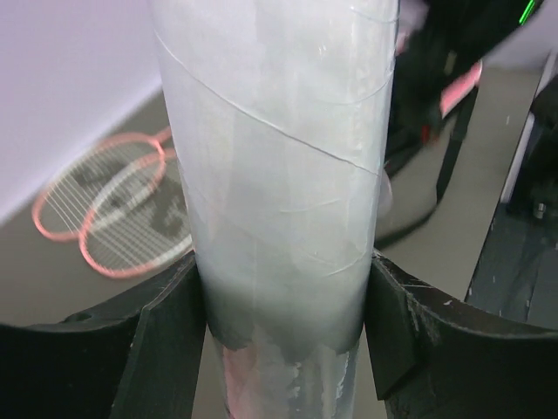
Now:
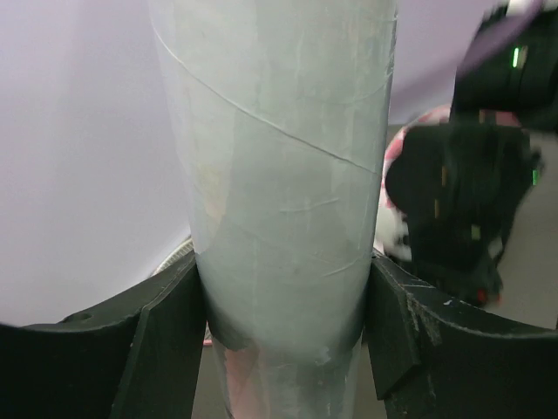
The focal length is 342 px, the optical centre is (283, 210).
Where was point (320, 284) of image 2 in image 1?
moved
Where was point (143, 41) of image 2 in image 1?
out of view
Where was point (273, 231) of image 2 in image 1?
moved
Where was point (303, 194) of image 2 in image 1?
moved
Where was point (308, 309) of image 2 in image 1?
moved
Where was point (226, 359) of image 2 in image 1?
moved
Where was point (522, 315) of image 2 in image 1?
[443, 271]
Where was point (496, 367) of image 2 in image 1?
on the gripper
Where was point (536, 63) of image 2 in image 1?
out of view
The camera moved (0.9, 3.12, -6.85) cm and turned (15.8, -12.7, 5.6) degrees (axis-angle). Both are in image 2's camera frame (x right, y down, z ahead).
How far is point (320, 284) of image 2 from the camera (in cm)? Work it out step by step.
Same point in image 1: it moved, so can't triangulate
Depth ~ 9.4 cm
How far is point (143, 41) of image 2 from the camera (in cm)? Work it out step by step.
Same point in image 1: out of view, so can't triangulate
Depth ~ 72.1 cm
